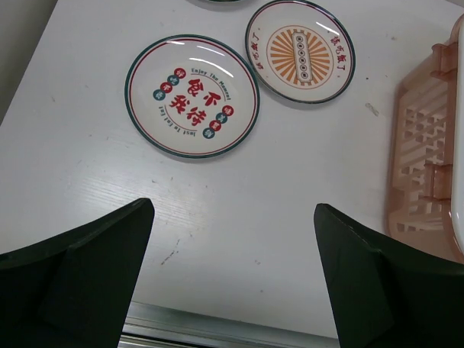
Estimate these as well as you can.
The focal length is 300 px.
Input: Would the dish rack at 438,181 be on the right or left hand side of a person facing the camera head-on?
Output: left
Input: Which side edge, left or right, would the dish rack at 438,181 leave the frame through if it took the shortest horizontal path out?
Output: right
